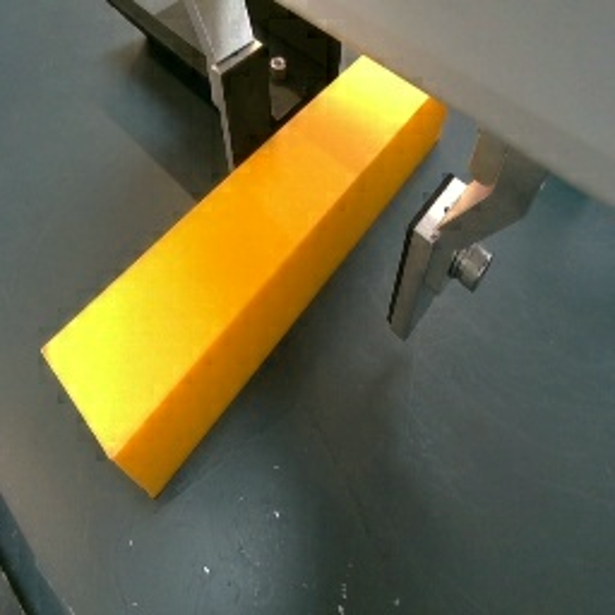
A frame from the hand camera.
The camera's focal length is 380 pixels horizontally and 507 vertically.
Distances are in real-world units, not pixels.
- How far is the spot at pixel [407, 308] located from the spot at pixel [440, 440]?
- 1.8 in
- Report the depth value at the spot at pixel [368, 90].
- 6.7 in
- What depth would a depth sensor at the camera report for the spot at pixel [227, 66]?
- 5.4 in
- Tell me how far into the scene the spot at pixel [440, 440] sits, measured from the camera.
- 5.5 in
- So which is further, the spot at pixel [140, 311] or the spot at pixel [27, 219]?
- the spot at pixel [27, 219]
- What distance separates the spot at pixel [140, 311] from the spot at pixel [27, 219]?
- 4.3 in
